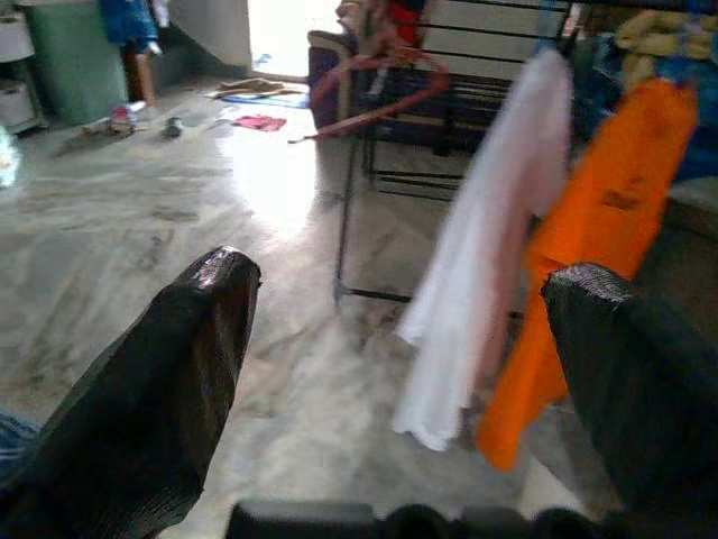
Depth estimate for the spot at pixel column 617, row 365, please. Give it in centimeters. Looks like 7.7cm.
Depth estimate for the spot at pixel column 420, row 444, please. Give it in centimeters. Looks like 82.9cm.
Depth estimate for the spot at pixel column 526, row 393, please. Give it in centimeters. Looks like 61.4cm.
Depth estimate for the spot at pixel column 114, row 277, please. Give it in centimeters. Looks like 112.8cm.
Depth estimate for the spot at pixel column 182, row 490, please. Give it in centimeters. Looks like 7.2cm.
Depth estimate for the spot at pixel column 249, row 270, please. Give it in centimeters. Looks like 9.6cm.
